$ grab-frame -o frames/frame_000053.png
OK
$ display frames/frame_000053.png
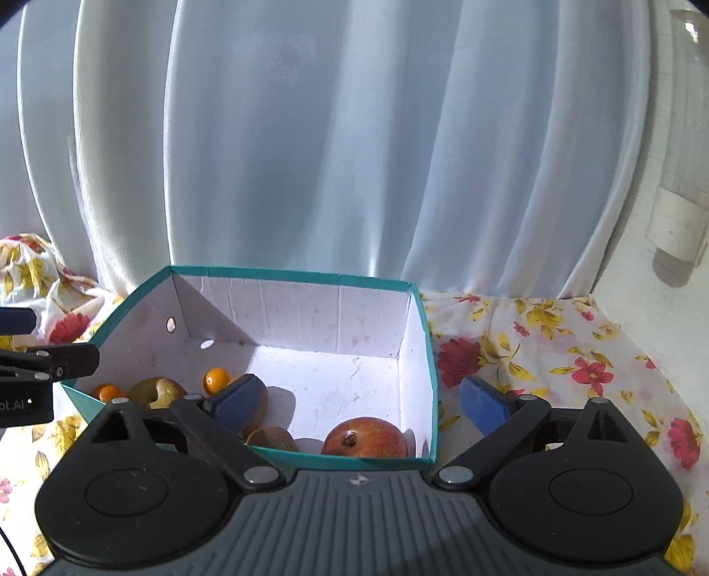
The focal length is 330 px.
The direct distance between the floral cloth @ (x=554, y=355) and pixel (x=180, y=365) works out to 49 cm.
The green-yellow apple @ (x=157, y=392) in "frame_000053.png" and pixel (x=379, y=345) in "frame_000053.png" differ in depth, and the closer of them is the green-yellow apple @ (x=157, y=392) in "frame_000053.png".
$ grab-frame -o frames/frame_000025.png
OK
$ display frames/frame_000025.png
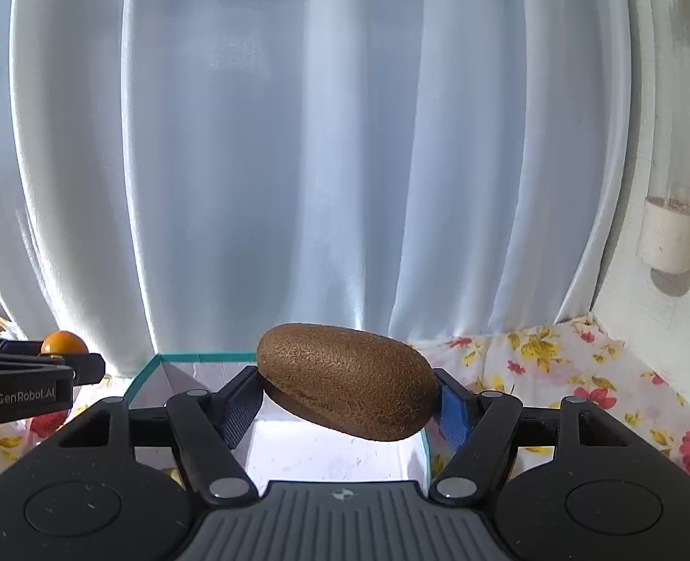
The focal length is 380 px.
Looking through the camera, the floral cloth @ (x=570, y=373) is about 49 cm away.
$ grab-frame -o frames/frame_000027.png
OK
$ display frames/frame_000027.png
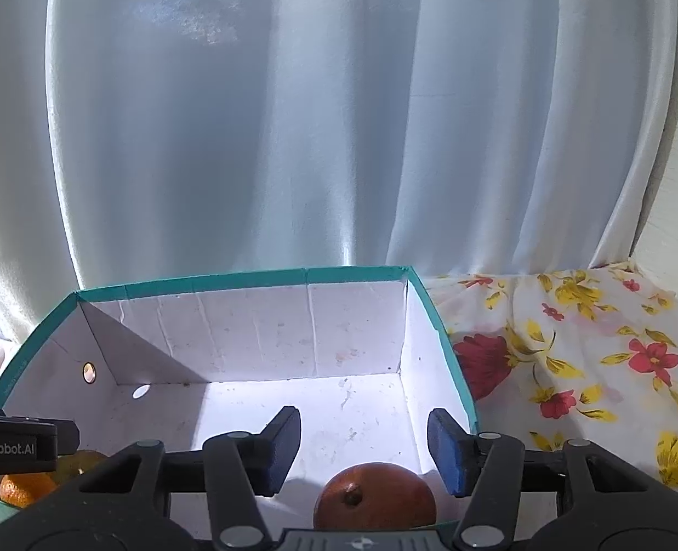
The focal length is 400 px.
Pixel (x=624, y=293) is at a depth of 45 cm.
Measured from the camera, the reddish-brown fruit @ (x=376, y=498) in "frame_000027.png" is 19 cm away.
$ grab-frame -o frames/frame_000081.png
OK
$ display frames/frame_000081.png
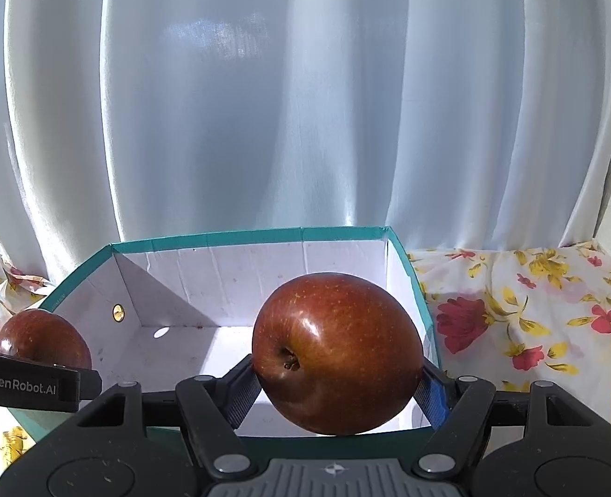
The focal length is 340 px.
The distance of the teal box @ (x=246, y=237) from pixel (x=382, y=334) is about 22 cm.
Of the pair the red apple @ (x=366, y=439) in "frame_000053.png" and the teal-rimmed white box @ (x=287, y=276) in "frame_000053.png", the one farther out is the teal-rimmed white box.
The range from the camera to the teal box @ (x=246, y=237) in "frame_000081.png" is 31 cm.
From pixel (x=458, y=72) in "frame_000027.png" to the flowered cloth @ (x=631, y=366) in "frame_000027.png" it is 34 cm.
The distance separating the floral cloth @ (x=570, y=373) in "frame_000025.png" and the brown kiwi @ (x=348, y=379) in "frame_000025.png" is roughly 52 cm.
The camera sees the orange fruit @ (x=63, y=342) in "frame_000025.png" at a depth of 17 cm.
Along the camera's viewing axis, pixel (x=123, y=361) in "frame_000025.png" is 51 cm out.
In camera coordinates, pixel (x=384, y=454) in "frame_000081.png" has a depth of 10 cm.
